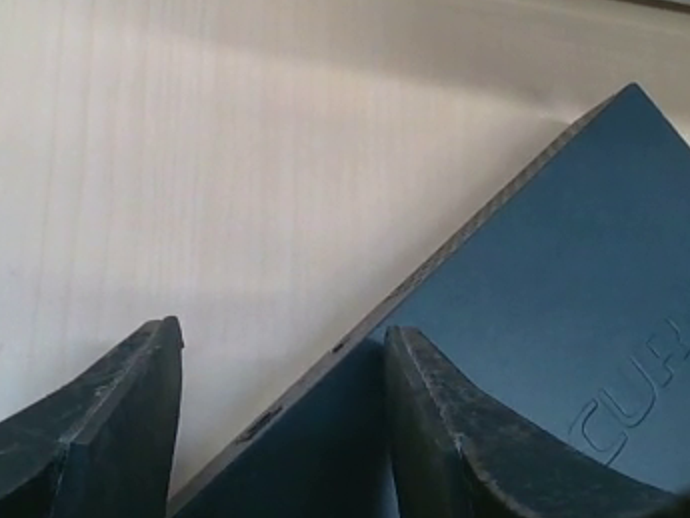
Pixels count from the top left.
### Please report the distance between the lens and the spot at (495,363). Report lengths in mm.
about 157 millimeters

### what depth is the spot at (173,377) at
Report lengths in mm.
about 140 millimeters

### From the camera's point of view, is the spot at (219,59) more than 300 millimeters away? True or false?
false

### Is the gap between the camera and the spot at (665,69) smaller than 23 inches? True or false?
true

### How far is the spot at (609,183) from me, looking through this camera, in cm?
about 18.2 centimeters

